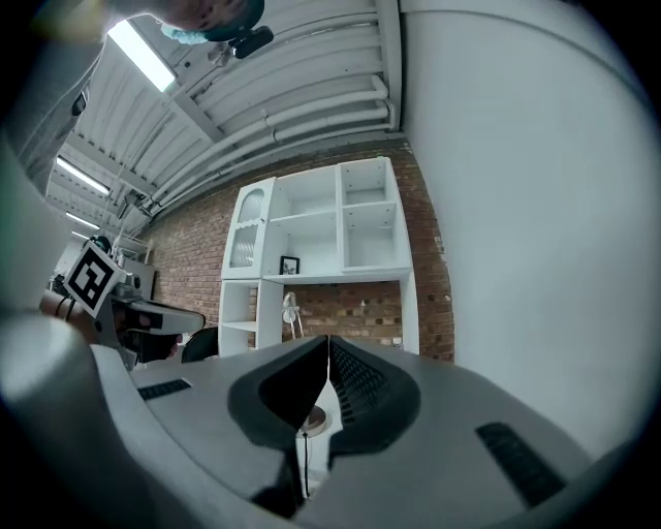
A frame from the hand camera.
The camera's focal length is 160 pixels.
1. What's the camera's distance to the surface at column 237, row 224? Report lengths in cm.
Close to 85.8 cm.
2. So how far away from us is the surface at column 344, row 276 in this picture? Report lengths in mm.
The depth is 664 mm.
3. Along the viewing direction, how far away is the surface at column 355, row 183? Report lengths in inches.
Roughly 36.4 in.
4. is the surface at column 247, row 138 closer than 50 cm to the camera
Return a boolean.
False
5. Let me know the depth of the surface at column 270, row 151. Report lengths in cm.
I'd estimate 127.0 cm.
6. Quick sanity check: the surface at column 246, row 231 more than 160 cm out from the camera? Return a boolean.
False
